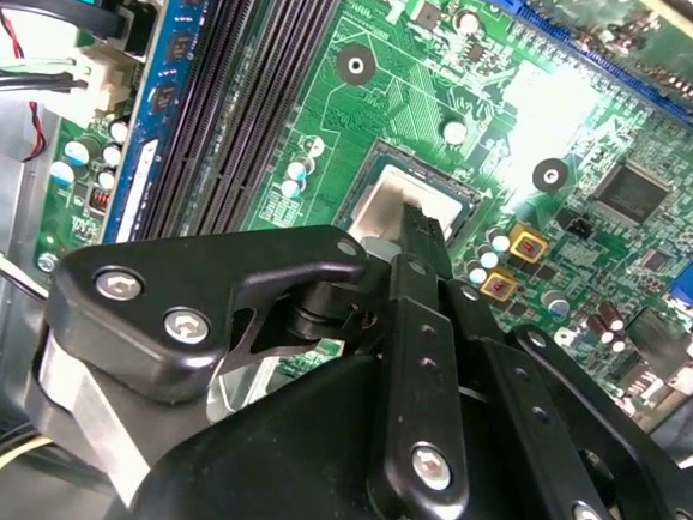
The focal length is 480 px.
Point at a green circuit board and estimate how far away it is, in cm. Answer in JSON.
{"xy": [529, 104], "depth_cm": 15.3}
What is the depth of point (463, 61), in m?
0.15
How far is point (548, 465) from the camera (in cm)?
7.4
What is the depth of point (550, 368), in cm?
11.3
